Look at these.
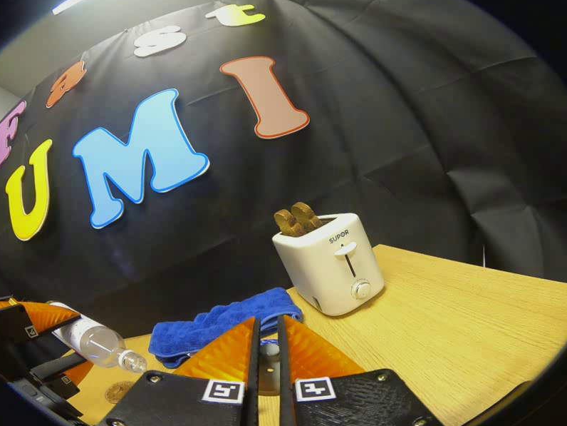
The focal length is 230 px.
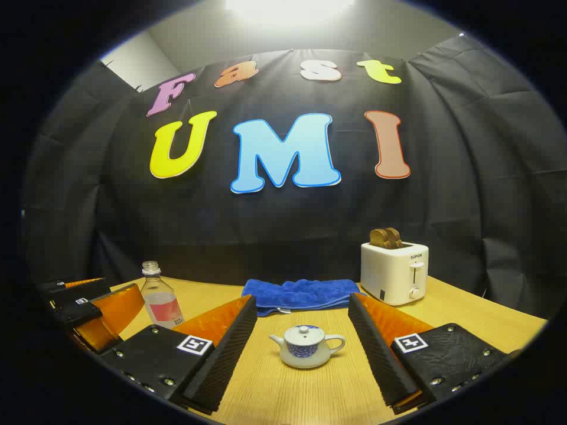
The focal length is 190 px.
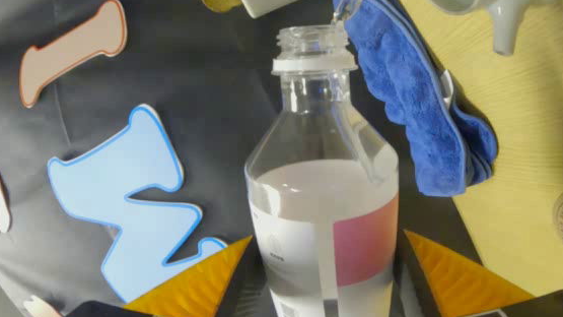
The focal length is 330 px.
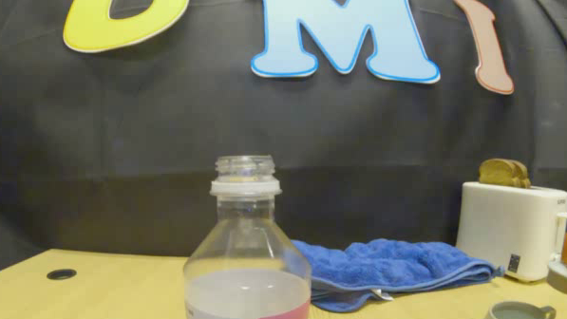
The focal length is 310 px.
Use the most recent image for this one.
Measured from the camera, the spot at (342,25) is 53.9 centimetres away.
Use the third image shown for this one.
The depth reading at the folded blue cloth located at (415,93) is 30.5 centimetres.
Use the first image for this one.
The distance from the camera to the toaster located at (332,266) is 30.7 centimetres.
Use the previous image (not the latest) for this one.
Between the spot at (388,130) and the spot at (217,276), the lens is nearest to the spot at (217,276).
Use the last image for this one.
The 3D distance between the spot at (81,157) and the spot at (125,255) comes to 24.6 centimetres.
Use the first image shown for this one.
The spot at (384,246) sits 55.9 centimetres from the camera.
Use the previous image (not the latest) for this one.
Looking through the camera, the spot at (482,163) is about 29.5 centimetres away.
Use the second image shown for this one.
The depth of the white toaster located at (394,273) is 33.6 centimetres.
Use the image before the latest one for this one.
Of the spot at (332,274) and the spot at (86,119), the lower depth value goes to the spot at (332,274).
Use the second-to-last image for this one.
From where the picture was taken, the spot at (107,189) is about 51.9 centimetres away.
